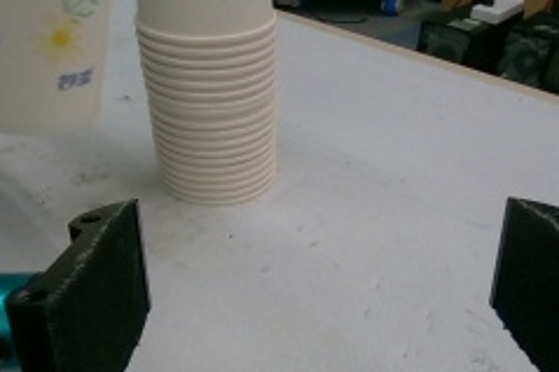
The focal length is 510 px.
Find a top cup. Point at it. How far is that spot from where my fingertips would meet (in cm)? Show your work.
Where the fingertips would meet: pixel (320, 288), depth ≈ 11.2 cm
Top cup: pixel (185, 8), depth ≈ 22.6 cm
Ahead = object depth - fingertip depth = 22.6 - 11.2 = 11.4 cm
Right of the fingertips ≈ -5.1 cm
Down from the fingertips ≈ -11.9 cm
Distance = √(ahead² + right² + down²) = √(11.4² + (-5.1)² + (-11.9)²) = 17.3 cm
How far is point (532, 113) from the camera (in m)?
0.399
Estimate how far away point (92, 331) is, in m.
0.082
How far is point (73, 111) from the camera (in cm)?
18.8
